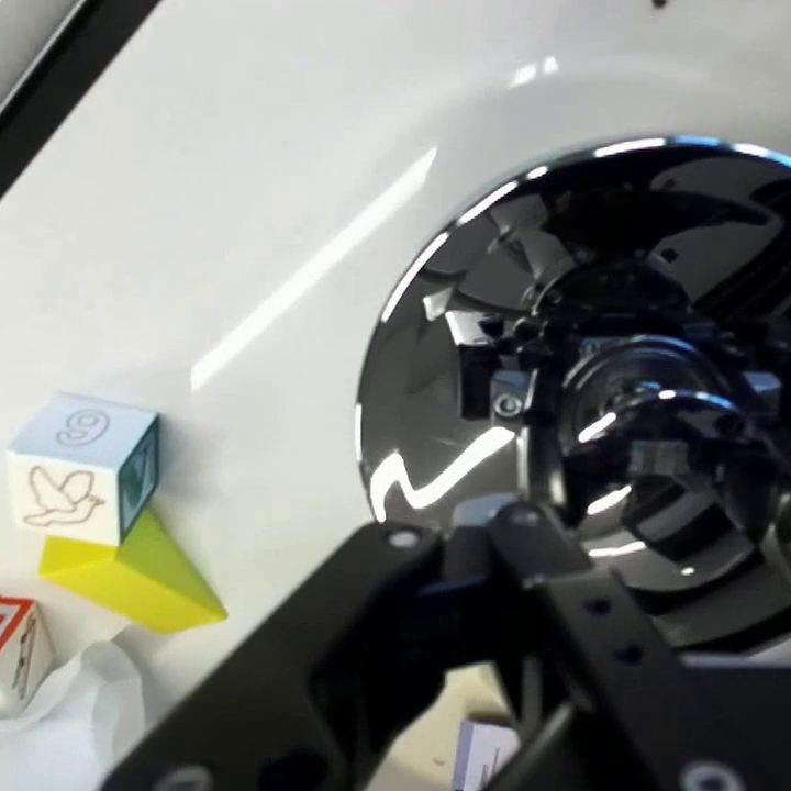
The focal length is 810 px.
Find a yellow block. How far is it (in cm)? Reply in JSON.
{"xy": [132, 577], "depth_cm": 25.6}
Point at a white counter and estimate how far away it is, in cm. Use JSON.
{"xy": [260, 186], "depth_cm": 20.8}
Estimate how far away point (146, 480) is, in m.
0.247
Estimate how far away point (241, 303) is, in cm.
22.6
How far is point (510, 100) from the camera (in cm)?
19.5
